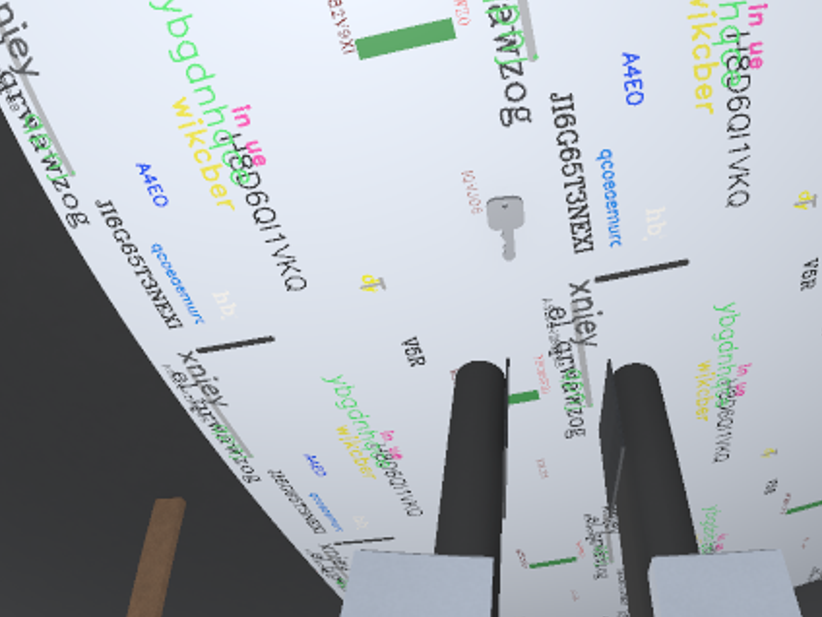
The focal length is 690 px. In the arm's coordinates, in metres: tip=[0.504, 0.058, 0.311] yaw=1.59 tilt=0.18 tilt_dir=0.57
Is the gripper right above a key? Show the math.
Key: pixel (506, 220)
Where the gripper would land: (488, 7)
Offset right in the image ≈ 0.011 m
Offset up in the image ≈ -0.139 m
Image right, in the arm's axes = (cos(yaw), sin(yaw)) = (cos(1.59), sin(1.59)) = (-0.019, 1.000)
Image up, in the arm's axes = (-sin(yaw), cos(yaw)) = (-1.000, -0.019)
Move = offset right * image right + offset up * image up = 0.011 * (-0.019, 1.000) + (-0.139) * (-1.000, -0.019) = (0.139, 0.014) m
New position = tip + move = (0.504, 0.058) + (0.139, 0.014) = (0.643, 0.072) m
Length of the move = sqrt(0.139^2 + 0.014^2) = 0.140 m
Lined up (within 0.02 m)? 0.140 >= 0.02, so no
